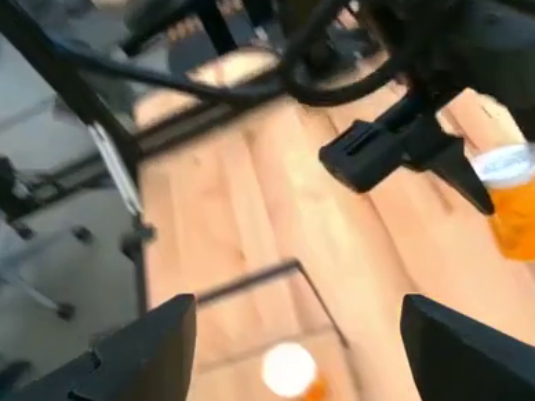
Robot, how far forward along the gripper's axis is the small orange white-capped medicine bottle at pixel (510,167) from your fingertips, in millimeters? 164 millimeters
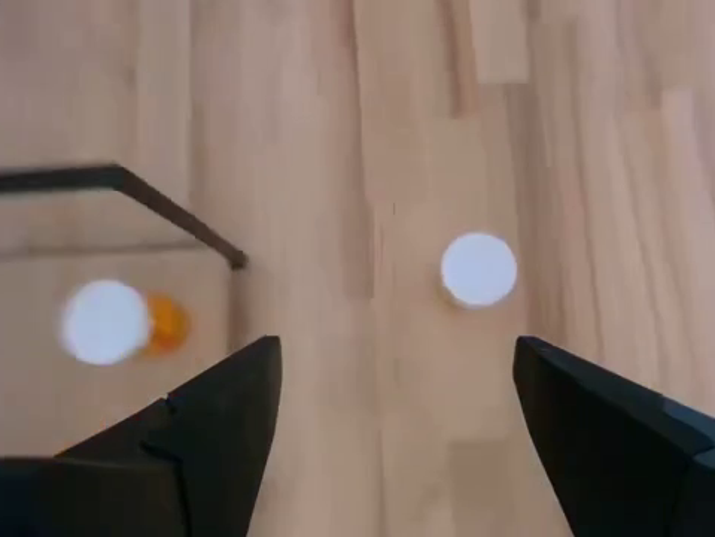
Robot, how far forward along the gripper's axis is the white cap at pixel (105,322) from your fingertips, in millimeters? 137 millimeters
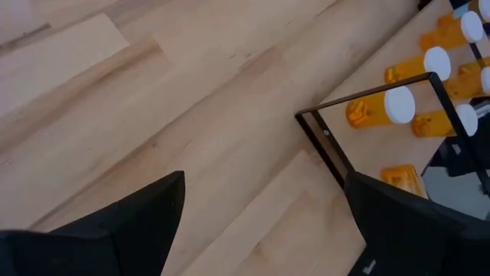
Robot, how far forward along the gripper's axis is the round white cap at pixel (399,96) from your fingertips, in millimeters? 191 millimeters
